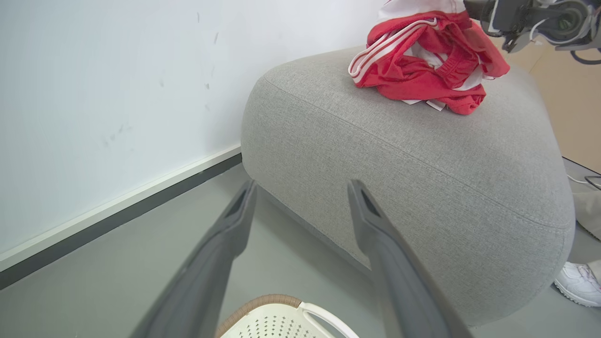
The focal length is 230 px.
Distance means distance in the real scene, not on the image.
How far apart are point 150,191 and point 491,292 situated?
627 millimetres

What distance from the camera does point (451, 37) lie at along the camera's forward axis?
0.280m

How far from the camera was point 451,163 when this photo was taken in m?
0.287

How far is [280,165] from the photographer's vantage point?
417 millimetres

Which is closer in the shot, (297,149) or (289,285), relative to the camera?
(297,149)

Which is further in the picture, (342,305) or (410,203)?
(342,305)

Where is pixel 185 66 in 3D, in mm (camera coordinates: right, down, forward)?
(-222, -217, 425)

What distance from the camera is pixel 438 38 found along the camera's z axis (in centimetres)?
29.3

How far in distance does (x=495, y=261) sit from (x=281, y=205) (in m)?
0.360

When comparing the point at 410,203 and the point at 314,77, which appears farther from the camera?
the point at 314,77

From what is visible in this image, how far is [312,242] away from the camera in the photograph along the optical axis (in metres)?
0.542

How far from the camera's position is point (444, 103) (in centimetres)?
33.0

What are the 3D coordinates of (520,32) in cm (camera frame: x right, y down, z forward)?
(26.2, -17.5, 25.1)

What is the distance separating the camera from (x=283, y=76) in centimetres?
39.7

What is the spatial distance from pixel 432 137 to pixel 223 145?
1.608ft

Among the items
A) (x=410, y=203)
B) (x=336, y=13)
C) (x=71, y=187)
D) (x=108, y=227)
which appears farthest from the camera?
(x=336, y=13)

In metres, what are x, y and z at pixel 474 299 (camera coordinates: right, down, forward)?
(0.238, 0.166, 0.299)

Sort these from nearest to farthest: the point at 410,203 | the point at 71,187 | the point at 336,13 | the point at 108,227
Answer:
the point at 410,203 → the point at 71,187 → the point at 108,227 → the point at 336,13

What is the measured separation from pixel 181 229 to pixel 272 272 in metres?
0.231

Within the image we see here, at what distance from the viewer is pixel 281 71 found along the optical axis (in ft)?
1.339

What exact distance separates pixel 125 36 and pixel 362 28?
76.9 centimetres

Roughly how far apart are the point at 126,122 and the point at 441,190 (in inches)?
20.42

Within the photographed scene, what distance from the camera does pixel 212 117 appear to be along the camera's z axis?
1.747 feet
